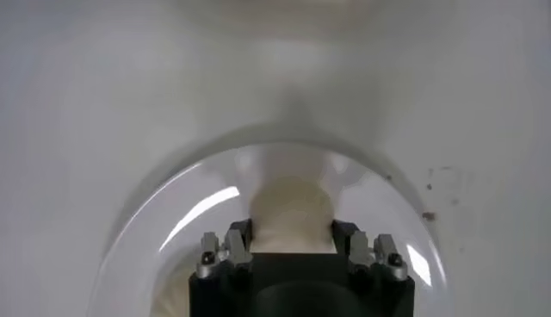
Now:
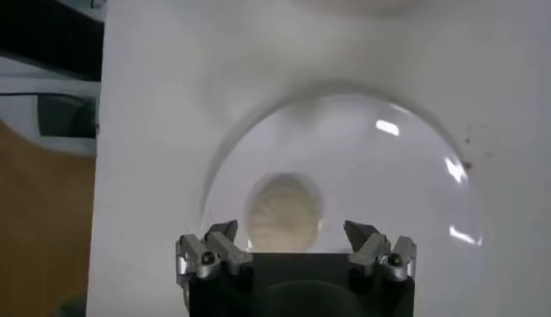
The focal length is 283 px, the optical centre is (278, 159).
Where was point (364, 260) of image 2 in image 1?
on the gripper
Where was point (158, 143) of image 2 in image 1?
[40, 215]
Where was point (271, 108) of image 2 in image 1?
[179, 167]
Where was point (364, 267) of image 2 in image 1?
on the gripper
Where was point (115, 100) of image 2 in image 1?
out of view
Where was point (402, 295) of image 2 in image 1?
on the gripper
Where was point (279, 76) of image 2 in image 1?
[187, 130]
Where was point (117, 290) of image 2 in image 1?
out of view
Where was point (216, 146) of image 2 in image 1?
[113, 215]
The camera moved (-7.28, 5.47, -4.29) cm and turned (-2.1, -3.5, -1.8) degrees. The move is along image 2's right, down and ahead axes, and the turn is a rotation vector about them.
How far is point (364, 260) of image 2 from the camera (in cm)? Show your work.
Same point in image 1: it moves with the camera, so can't triangulate
Estimated depth: about 15.1 cm
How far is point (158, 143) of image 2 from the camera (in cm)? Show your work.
Same point in image 1: (40, 215)
Lens distortion: small
Without the rotation = (40, 215) rotated by (2.1, 3.5, 1.8) degrees = (68, 195)
Shift in x = 68 - 158 = -90 px
Pixels from centre = 68 - 278 = -210 px
Depth = (focal length * move right - pixels from centre * move ahead) / shift = (283 * (-7.28) - (-210) * (-4.29)) / (-90) = (-2060.24 - 900.9) / (-90) = -2961.14 / (-90) = 32.9 cm
